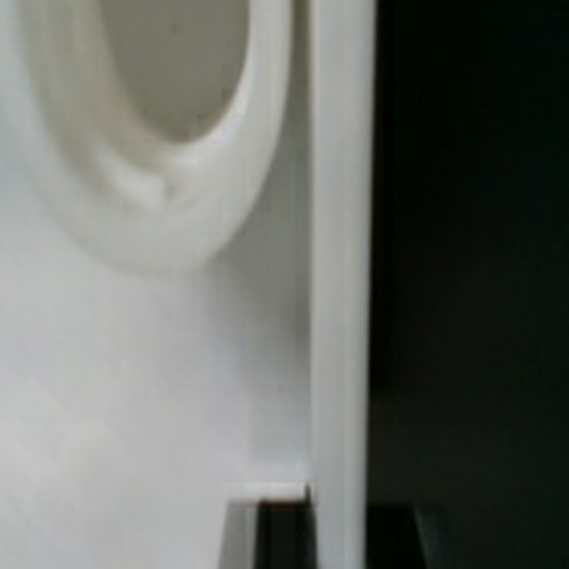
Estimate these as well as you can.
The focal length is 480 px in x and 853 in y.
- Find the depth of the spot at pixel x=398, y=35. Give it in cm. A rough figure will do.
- about 8 centimeters
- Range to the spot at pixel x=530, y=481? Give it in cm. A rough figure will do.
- about 10 centimeters
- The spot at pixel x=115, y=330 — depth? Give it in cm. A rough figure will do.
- about 11 centimeters
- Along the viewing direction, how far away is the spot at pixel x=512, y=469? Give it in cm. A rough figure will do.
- about 10 centimeters
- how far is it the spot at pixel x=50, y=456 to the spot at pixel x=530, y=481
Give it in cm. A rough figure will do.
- about 11 centimeters
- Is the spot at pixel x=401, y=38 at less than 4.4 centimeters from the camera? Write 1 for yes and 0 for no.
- 0
